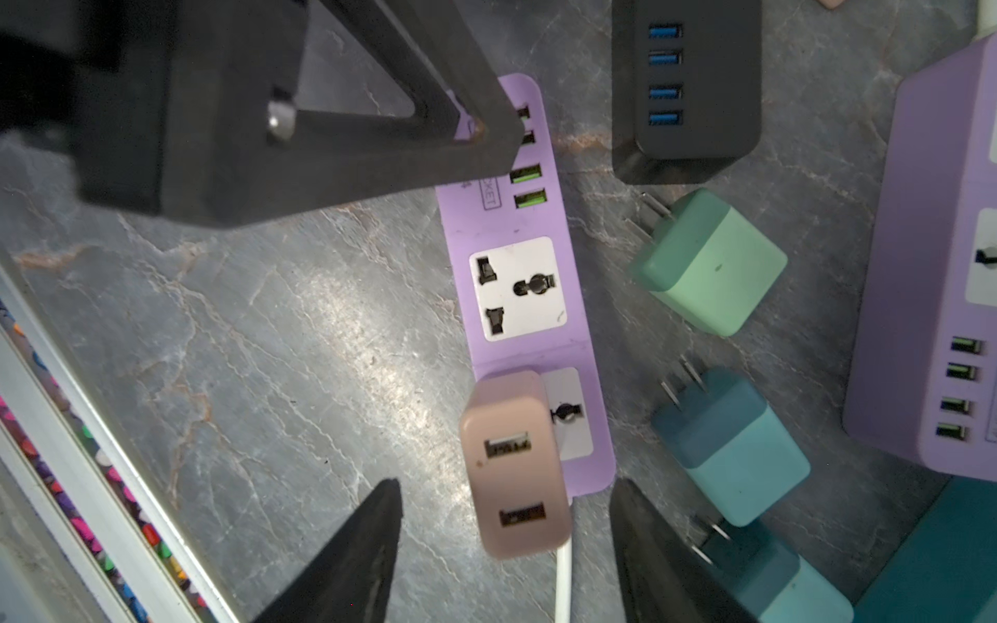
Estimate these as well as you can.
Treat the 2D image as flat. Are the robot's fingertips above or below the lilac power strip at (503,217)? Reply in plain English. The robot's fingertips appear below the lilac power strip at (503,217) in the 2D image.
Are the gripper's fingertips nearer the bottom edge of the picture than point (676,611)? No.
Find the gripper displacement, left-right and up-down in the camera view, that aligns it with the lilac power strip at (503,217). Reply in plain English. Needs 0.2 centimeters right and 5.2 centimeters up to point at the lilac power strip at (503,217).
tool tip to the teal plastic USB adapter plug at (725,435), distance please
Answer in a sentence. The gap is 10.1 centimeters.
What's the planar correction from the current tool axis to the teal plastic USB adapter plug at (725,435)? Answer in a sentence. To center the teal plastic USB adapter plug at (725,435) on the tool axis, the gripper moves 9.0 centimeters right and 2.1 centimeters down.
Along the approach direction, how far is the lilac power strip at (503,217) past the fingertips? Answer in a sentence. The lilac power strip at (503,217) is 7.7 centimeters ahead.
